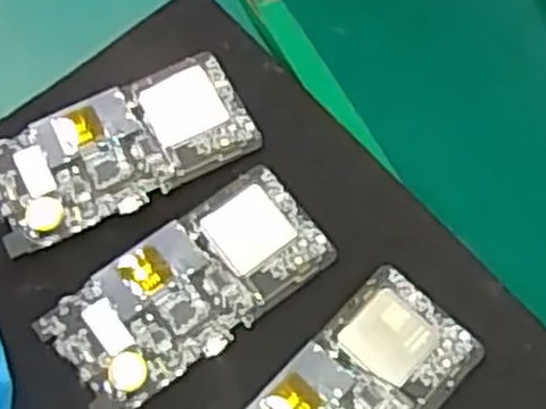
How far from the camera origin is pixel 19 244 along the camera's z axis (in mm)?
469

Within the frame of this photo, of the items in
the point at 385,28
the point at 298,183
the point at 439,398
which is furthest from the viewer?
the point at 385,28

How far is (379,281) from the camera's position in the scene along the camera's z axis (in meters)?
0.46

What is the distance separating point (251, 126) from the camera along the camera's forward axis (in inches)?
19.49

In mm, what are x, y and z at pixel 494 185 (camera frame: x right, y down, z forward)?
(130, -11, 492)

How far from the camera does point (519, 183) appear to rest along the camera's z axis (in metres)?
0.49

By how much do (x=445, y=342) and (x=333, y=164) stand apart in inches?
4.75

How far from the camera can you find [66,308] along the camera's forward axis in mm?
454

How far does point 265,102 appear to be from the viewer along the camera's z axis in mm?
503

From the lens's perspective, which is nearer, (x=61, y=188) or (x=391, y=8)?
(x=61, y=188)

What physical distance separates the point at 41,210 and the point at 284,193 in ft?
0.45

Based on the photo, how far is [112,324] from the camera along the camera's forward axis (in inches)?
17.74

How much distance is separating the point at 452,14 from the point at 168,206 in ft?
0.73

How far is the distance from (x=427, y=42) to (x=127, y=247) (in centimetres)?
22.8

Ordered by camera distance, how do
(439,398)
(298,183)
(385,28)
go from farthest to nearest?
(385,28) → (298,183) → (439,398)

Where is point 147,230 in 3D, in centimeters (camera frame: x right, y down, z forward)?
(-7.0, 1.4, 47.0)

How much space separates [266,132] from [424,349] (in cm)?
15.5

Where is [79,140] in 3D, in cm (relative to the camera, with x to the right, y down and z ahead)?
(-11.3, -3.7, 48.8)

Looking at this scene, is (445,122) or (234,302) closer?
(234,302)

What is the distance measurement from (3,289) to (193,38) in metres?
0.19

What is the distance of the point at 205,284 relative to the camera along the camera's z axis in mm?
460

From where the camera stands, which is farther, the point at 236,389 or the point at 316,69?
the point at 316,69

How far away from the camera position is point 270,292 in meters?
0.46
